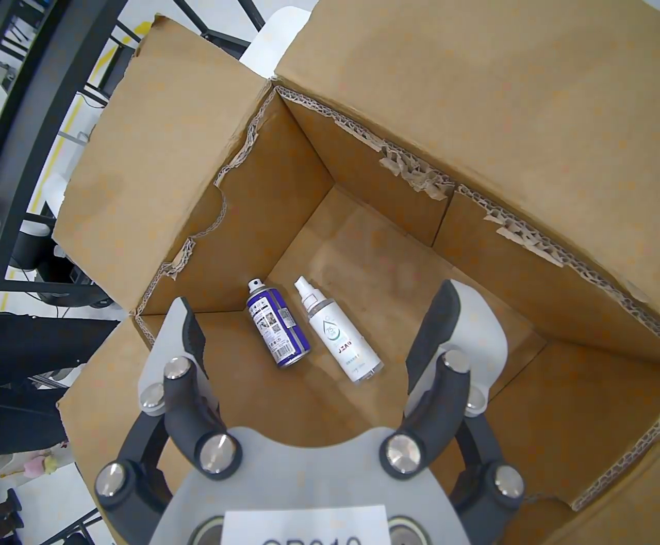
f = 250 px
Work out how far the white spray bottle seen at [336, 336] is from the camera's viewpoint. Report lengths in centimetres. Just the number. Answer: 26.4
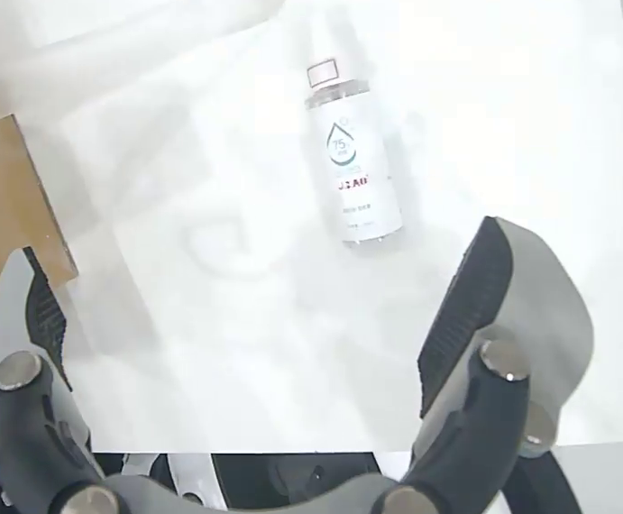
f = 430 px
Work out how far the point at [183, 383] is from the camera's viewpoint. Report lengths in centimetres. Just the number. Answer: 40.1
